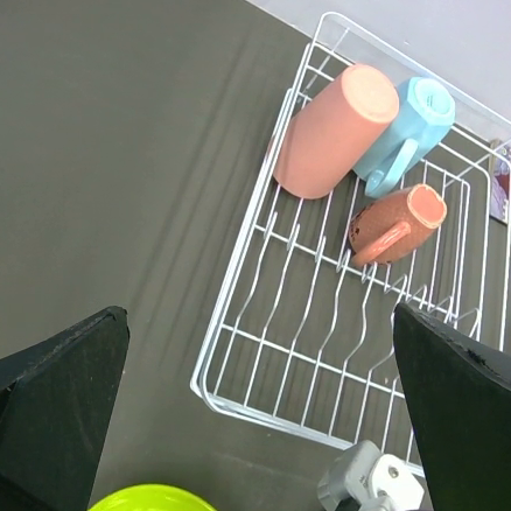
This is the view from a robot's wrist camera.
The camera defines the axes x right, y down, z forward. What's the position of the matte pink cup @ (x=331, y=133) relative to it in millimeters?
68, -111, 409
